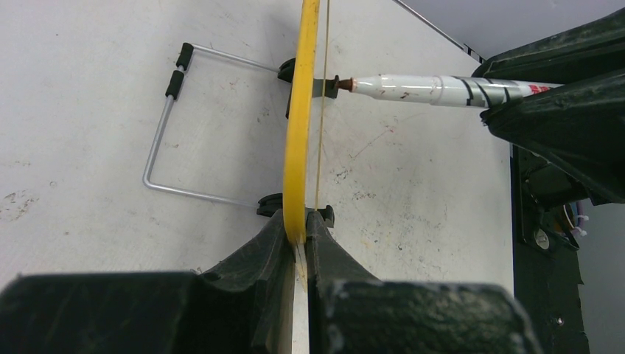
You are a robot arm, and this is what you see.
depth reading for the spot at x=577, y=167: 12 centimetres
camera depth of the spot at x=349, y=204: 34 centimetres
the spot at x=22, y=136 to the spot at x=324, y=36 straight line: 33 centimetres
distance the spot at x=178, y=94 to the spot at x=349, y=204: 20 centimetres
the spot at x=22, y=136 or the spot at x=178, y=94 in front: the spot at x=22, y=136
